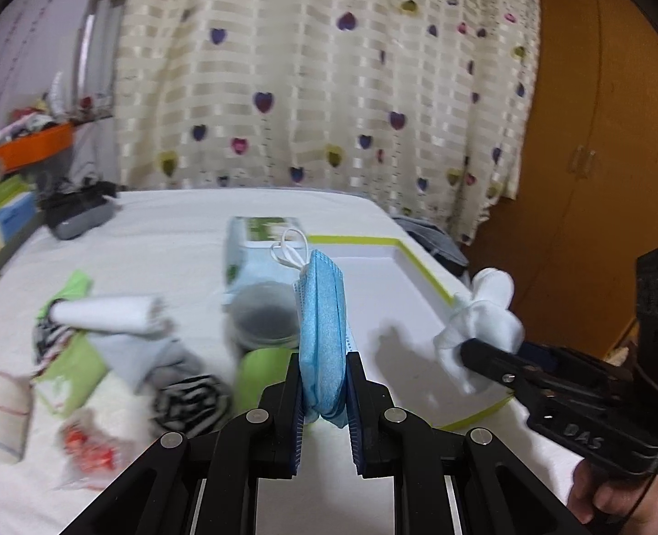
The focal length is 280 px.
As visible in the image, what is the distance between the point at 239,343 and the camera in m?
0.193

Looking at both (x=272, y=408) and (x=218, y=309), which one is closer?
(x=272, y=408)

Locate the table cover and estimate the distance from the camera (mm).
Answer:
(163, 234), 387 mm

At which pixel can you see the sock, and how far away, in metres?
(191, 399), 0.162 metres

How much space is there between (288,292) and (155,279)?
0.191 meters

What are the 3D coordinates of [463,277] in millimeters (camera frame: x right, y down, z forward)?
(396, 23, 761)

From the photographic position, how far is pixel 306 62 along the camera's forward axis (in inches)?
22.97

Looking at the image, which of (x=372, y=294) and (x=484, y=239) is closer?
(x=372, y=294)

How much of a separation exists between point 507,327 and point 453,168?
37.73 inches

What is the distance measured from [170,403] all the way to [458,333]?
0.194 metres

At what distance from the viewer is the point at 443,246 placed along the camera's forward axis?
83.4 cm

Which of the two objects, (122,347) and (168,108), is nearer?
(122,347)

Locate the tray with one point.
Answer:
[424, 263]

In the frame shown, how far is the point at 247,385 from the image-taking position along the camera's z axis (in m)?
0.153

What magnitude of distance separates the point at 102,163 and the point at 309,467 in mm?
897

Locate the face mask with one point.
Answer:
(320,337)

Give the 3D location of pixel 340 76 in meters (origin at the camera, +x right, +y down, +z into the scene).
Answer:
(0.036, -0.536, 0.657)

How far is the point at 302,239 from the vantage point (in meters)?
0.293

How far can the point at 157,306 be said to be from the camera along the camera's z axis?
170 mm

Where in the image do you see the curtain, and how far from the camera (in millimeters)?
(323, 82), 654 millimeters

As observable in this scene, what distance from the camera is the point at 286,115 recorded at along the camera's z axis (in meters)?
0.665

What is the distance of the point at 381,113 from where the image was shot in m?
0.770
